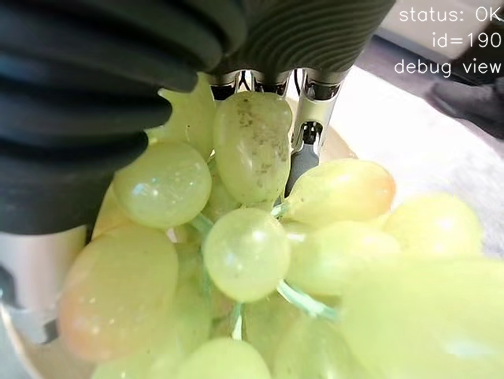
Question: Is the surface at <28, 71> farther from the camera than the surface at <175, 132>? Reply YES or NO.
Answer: NO

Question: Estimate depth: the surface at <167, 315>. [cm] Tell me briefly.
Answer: Approximately 6.2 cm.

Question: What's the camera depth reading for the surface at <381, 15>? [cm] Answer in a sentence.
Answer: That's 7.3 cm.

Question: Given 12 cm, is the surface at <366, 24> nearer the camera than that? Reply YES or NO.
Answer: YES

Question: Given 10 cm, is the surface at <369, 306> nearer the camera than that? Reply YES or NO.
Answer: YES

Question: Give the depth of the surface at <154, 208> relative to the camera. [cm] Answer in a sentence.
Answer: The camera is 6.6 cm from the surface at <154, 208>.

